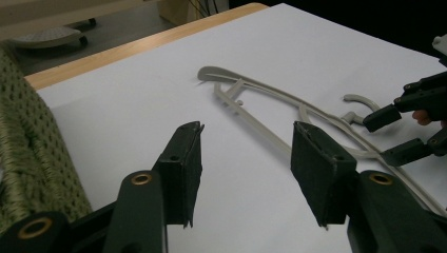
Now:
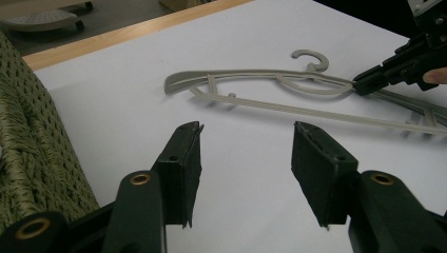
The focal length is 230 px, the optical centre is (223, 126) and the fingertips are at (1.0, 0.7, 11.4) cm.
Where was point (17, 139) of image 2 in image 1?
[17, 162]
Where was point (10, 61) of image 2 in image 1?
[13, 84]
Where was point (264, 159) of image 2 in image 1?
[265, 165]
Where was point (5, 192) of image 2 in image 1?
[5, 213]
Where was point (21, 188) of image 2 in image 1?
[20, 209]
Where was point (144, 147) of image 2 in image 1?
[143, 160]
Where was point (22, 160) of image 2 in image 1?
[21, 182]
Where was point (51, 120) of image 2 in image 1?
[52, 139]
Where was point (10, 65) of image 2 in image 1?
[13, 89]
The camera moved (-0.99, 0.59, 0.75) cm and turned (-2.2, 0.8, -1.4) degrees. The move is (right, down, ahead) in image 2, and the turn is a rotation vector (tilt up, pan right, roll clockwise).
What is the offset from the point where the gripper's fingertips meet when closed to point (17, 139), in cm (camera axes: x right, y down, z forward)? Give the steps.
Same point in image 1: (17, 162)
Lens distortion: small
Corrected for the turn = (17, 162) rotated by (2.2, -0.8, 1.4) degrees = (11, 148)
Shift in y = 148 − 139 = 9 px, too small to triangulate
Estimated depth ≈ 12.8 cm
Right of the camera = (x − centre x) × depth / focal length = (17 − 223) × 12.8 / 230 = -11.5 cm
Down from the camera = (y − centre y) × depth / focal length = (139 − 126) × 12.8 / 230 = 0.7 cm
Offset = (right, down, depth) − fingertips = (-11.5, 0.7, 12.8) − (1.0, 0.7, 11.4) = (-12.5, 0.0, 1.4) cm
Between the fingers? no
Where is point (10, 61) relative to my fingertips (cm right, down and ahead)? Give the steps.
Same point in image 1: (13, 84)
Lens distortion: small
Corrected for the turn = (13, 84) rotated by (2.2, -0.8, 1.4) degrees = (6, 69)
Shift in y = 69 − 61 = 8 px, too small to triangulate
Estimated depth ≈ 21.5 cm
Right of the camera ≈ -20.2 cm
Down from the camera ≈ -6.1 cm
Offset = (right, down, depth) − fingertips = (-20.2, -6.1, 21.5) − (1.0, 0.7, 11.4) = (-21.2, -6.8, 10.1) cm
Between the fingers? no
